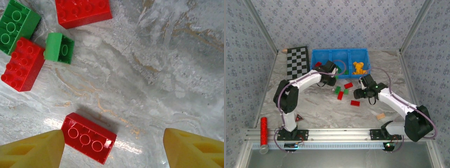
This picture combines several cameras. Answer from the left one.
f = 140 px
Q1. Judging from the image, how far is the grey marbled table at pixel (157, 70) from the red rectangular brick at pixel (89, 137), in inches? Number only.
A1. 4.4

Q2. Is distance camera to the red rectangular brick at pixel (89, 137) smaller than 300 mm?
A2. Yep.

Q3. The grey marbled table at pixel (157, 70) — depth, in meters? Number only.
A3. 0.164

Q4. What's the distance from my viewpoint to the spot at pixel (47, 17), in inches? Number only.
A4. 7.3

